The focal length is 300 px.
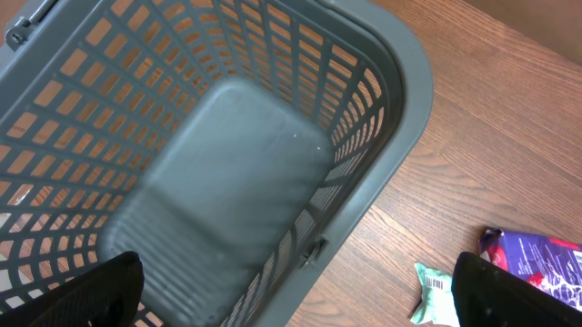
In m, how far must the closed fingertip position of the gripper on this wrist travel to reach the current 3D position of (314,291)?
0.392

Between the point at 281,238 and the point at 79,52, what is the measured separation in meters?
0.337

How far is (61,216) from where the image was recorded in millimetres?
390

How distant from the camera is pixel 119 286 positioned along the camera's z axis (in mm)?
78

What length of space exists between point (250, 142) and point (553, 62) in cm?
51.0

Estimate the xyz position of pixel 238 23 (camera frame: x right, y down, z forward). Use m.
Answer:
(-0.058, -0.152, 0.315)

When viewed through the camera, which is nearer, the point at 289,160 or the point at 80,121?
the point at 80,121

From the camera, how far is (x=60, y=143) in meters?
0.331

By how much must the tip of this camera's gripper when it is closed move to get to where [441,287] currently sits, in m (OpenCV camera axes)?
(0.046, 0.003, -0.007)

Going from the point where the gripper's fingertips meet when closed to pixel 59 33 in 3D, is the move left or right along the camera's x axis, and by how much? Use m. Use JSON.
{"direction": "left", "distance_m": 0.190}

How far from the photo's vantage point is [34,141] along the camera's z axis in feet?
1.002

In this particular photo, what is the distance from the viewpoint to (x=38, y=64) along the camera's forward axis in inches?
9.51

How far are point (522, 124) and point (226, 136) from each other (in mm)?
474

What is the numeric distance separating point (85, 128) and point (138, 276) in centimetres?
31.7

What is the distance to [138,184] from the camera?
1.554 ft

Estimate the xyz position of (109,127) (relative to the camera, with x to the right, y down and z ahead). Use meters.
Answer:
(-0.226, -0.046, 0.363)

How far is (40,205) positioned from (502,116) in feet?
2.153

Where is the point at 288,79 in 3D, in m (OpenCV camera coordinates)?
(-0.005, -0.108, 0.373)

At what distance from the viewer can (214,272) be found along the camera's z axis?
0.459 m

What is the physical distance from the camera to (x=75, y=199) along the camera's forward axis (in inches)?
15.47

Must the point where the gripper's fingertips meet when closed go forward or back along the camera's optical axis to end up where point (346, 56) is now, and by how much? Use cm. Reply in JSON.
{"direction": "forward", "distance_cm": 16.7}

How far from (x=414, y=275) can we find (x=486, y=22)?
1.436ft

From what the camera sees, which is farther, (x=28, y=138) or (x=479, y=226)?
(x=479, y=226)

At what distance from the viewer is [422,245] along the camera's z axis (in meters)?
0.450

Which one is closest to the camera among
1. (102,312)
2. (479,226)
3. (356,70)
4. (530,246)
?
(102,312)

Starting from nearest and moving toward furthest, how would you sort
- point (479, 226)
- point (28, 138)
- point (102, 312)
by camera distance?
point (102, 312), point (28, 138), point (479, 226)

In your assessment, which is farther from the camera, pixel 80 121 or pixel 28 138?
pixel 80 121
